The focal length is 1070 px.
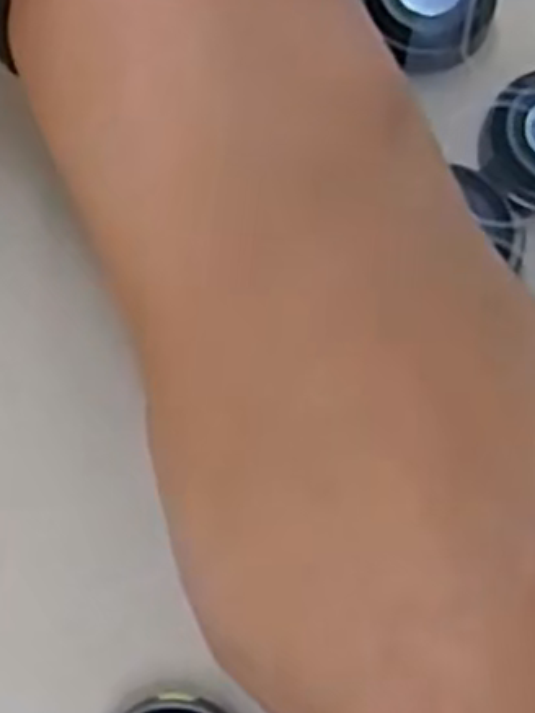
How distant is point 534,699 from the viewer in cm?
15.7

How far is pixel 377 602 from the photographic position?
151 millimetres

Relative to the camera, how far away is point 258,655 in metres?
0.16

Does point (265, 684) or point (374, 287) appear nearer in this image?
point (374, 287)

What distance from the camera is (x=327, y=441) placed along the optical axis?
5.73 inches

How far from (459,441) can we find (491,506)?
11 millimetres

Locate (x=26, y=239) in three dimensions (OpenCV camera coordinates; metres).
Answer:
(-0.051, -0.025, 0.228)

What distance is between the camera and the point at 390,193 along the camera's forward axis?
5.66 inches

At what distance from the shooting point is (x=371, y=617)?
151 millimetres

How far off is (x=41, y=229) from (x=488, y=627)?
127 mm

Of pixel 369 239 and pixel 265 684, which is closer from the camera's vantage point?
pixel 369 239

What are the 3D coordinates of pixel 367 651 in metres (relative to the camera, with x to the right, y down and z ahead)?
(0.014, 0.041, 0.153)

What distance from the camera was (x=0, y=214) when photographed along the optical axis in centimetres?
22.9

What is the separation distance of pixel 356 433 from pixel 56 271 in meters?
0.10

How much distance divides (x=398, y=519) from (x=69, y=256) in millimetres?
107

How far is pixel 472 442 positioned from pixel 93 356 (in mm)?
102

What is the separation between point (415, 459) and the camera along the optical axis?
147mm

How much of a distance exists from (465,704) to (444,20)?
13.6 centimetres

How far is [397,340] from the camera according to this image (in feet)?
0.47

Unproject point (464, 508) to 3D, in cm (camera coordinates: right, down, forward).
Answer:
(2.7, 2.1, 15.0)
